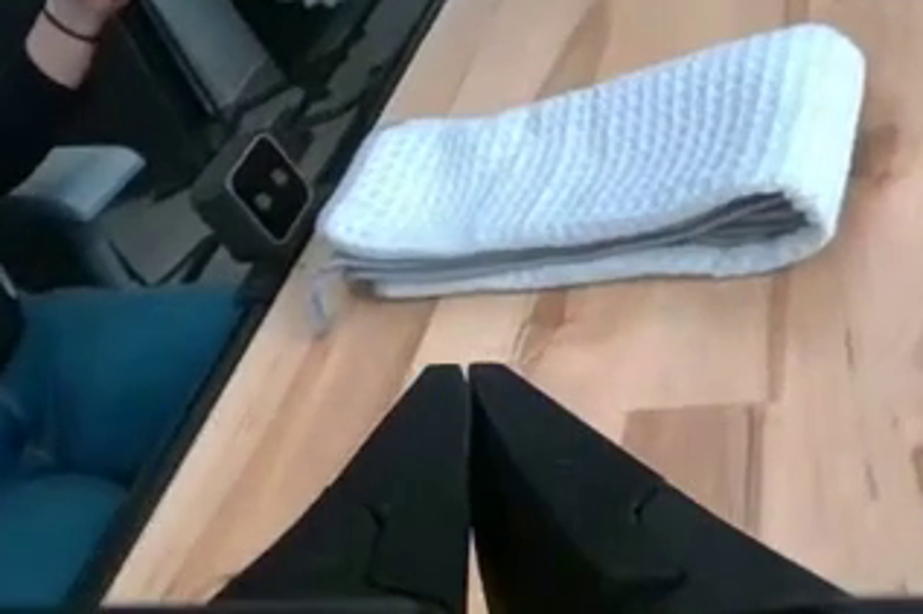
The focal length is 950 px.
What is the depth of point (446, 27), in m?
0.556
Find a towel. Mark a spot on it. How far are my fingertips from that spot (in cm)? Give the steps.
Where the fingertips would meet: pixel (468, 402), depth ~ 10.9 cm
Towel: pixel (665, 173), depth ~ 31.8 cm
Ahead = object depth - fingertip depth = 31.8 - 10.9 = 20.9 cm
Right of the fingertips ~ 8.7 cm
Down from the fingertips ~ -4.1 cm
Straight-line distance = sqrt(ahead**2 + right**2 + down**2) = sqrt(20.9**2 + 8.7**2 + (-4.1)**2) = 23.0 cm
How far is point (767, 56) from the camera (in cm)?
32.5
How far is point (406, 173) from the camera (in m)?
0.402
